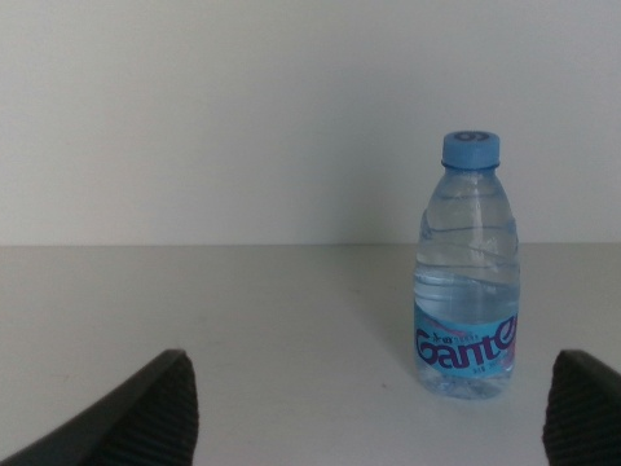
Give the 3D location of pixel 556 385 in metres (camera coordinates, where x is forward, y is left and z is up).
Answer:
(0.111, -0.047, -0.029)

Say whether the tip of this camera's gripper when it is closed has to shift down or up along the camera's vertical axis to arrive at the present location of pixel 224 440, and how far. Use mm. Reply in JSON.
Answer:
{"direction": "down", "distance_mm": 91}

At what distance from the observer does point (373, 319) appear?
0.459m

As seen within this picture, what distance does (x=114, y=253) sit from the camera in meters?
0.599

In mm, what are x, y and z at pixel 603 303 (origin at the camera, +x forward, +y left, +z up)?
(455, -233, -56)

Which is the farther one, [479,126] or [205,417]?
[479,126]

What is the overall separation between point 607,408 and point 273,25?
18.28 inches

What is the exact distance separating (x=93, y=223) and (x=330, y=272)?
26.0 cm

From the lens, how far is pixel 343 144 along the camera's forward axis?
54.1 cm

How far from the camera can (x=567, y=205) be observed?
537 mm

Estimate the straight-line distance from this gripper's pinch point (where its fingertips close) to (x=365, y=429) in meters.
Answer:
0.248

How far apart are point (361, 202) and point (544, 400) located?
0.263 metres

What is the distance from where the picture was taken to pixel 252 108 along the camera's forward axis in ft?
1.762

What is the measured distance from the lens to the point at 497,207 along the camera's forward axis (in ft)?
1.077

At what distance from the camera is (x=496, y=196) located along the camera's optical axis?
1.076 ft

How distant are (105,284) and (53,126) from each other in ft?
0.536

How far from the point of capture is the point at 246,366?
1.358 ft

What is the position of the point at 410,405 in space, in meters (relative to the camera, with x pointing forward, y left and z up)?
(0.366, -0.063, -0.109)

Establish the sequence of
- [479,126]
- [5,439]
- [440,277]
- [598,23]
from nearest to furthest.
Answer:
1. [440,277]
2. [5,439]
3. [598,23]
4. [479,126]

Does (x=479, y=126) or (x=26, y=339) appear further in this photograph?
(x=479, y=126)

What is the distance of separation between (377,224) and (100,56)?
296mm

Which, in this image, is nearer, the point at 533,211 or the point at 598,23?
the point at 598,23

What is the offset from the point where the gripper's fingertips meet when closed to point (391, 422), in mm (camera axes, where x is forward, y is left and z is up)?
(236, -36, -84)

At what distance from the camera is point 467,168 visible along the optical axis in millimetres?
317

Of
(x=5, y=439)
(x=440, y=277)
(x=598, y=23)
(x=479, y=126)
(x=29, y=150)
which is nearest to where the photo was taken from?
(x=440, y=277)

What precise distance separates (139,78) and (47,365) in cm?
26.1

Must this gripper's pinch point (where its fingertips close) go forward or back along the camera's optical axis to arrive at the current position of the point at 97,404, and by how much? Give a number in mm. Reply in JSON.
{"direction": "back", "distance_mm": 24}
